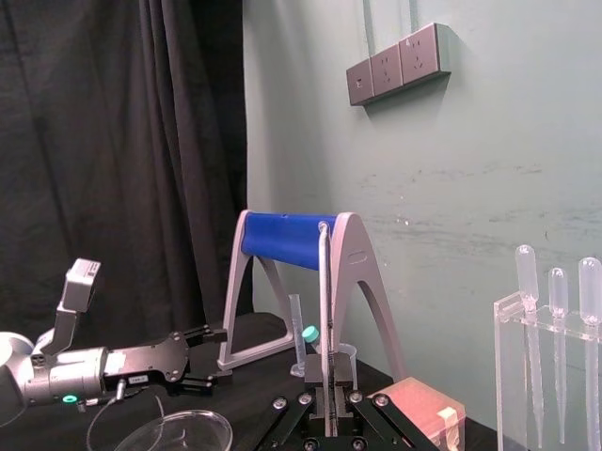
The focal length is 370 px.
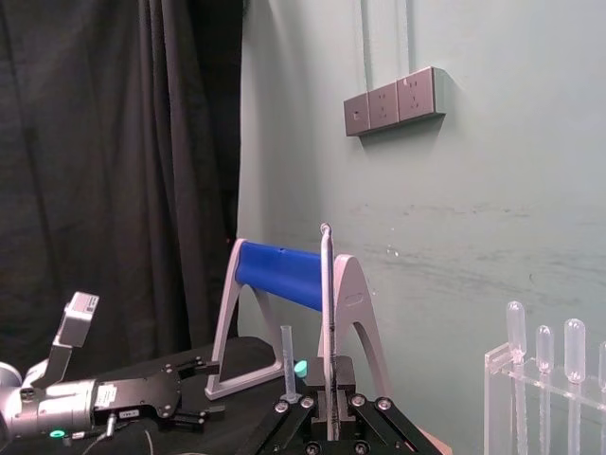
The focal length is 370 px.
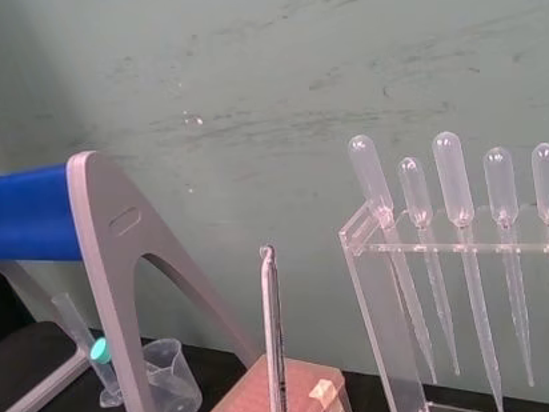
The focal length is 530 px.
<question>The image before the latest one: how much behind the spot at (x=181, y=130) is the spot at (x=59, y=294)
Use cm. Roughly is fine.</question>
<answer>16 centimetres.</answer>
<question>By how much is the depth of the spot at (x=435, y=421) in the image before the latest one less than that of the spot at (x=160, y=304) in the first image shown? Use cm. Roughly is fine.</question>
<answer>39 centimetres.</answer>
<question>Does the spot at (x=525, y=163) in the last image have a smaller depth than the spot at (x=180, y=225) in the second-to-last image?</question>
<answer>Yes.</answer>
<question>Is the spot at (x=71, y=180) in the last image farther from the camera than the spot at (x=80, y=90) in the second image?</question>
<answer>No.</answer>
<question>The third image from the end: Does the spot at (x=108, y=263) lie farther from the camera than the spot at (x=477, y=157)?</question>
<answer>Yes.</answer>
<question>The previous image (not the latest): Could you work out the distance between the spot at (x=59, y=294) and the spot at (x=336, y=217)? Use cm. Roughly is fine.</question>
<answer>88 centimetres.</answer>
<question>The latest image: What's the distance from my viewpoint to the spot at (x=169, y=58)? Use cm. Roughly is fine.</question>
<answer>78 centimetres.</answer>
